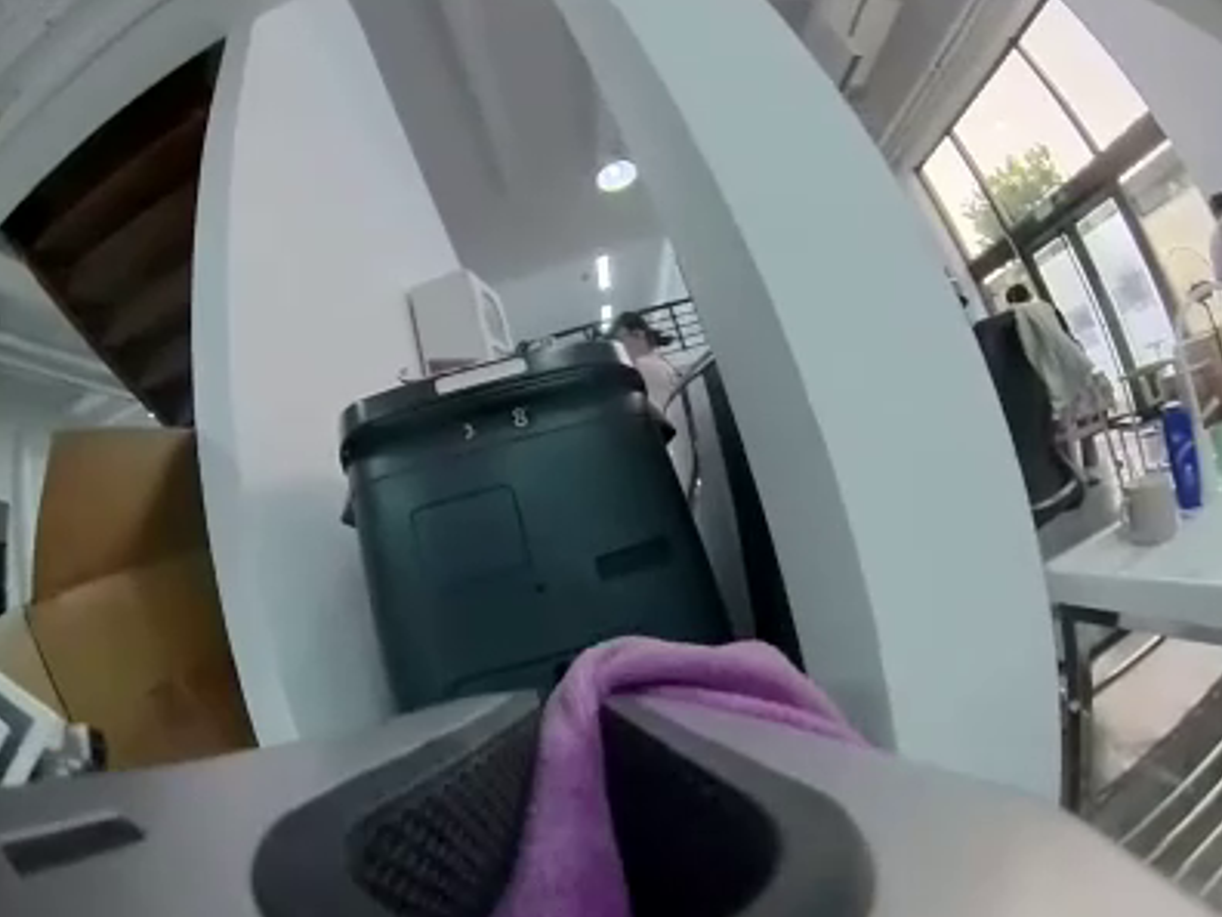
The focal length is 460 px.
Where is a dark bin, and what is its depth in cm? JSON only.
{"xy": [523, 526], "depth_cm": 66.3}
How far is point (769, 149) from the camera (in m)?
0.415
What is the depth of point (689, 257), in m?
0.594
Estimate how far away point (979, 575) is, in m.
0.346
